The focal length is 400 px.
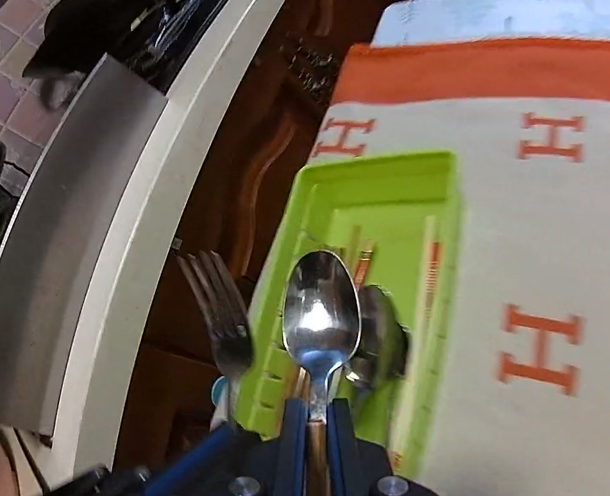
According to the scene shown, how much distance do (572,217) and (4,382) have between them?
430 millimetres

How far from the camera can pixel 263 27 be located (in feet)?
1.353

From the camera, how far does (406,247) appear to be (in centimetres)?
25.9

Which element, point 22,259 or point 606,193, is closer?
point 606,193

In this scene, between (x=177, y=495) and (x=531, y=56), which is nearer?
(x=177, y=495)

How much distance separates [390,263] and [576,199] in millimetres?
134

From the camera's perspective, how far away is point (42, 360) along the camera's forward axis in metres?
0.269

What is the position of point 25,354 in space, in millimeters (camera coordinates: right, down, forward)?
(-233, 78, 256)

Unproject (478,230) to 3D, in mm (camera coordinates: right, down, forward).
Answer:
(111, -14, 237)

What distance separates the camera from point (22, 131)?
2.017 ft

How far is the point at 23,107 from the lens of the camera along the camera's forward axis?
0.612m

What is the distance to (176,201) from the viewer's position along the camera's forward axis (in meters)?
0.326

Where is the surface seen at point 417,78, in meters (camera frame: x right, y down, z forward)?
(0.100, -0.157, 0.323)

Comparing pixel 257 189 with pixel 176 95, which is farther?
pixel 257 189

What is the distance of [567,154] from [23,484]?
1.818 ft

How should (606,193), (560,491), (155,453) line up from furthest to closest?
(155,453) > (606,193) > (560,491)

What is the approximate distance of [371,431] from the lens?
8.45 inches

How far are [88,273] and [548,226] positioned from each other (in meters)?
0.361

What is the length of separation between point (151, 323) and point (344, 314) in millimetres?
241

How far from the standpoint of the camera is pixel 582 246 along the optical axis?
0.192 metres

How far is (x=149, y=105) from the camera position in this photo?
36.2cm

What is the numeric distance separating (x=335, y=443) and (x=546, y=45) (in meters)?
0.353

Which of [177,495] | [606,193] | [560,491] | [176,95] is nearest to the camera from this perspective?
[177,495]
